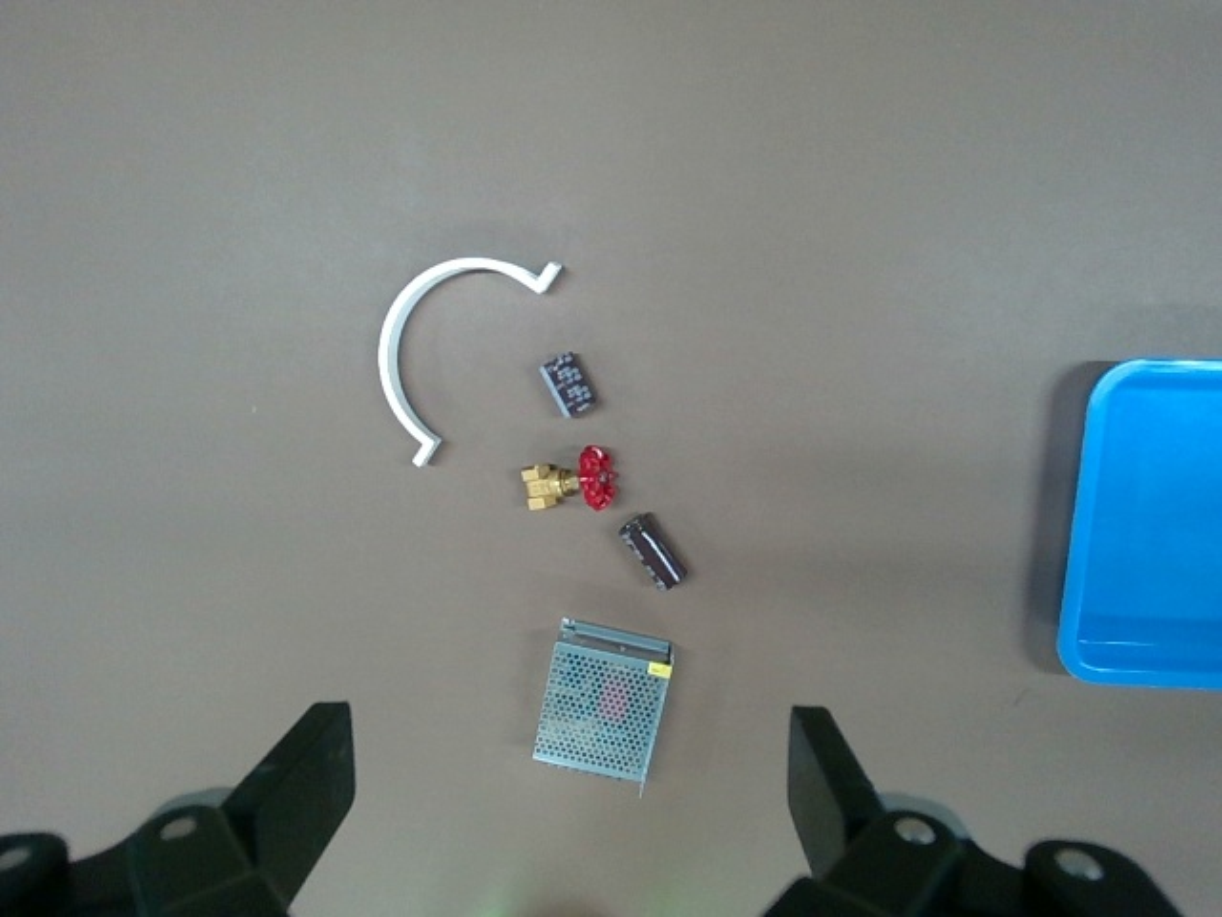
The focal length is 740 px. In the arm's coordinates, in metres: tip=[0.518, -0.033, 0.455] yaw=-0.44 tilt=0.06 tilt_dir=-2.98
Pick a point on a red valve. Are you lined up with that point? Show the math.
Red valve: pixel (596, 469)
Spot straight below the gripper: (632, 473)
Offset right in the image ≈ -0.026 m
Offset up in the image ≈ 0.010 m
Image right, in the arm's axes = (cos(yaw), sin(yaw)) = (cos(-0.44), sin(-0.44)) = (0.905, -0.426)
Image up, in the arm's axes = (-sin(yaw), cos(yaw)) = (0.426, 0.905)
Move = offset right × image right + offset up × image up = -0.026 × (0.905, -0.426) + 0.010 × (0.426, 0.905) = (-0.019, 0.020) m
Goal = tip + move = (0.518, -0.033) + (-0.019, 0.020) = (0.499, -0.013) m
Length of the move = √((-0.019)² + 0.020²) = 0.028 m
Lined up (within 0.02 m)? 0.028 ≥ 0.02, so no
